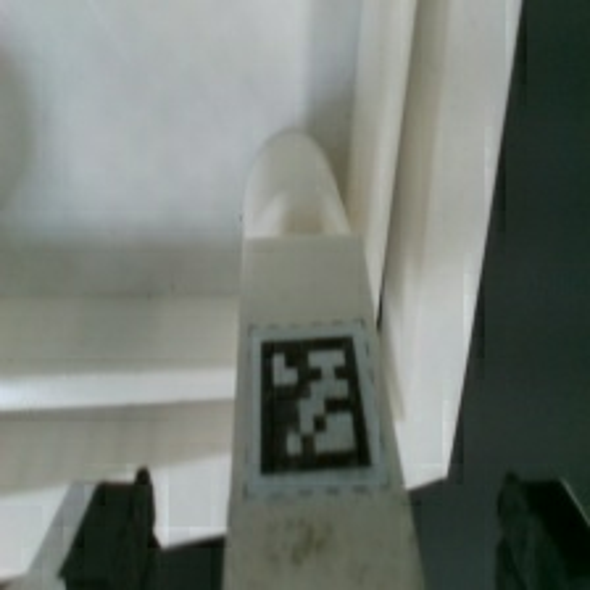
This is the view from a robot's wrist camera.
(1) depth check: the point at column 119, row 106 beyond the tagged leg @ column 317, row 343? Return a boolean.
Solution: True
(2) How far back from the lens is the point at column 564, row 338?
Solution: 18.4 cm.
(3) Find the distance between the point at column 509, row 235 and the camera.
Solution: 16.3 cm.
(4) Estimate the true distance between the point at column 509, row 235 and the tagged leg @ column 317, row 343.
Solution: 11.0 cm.
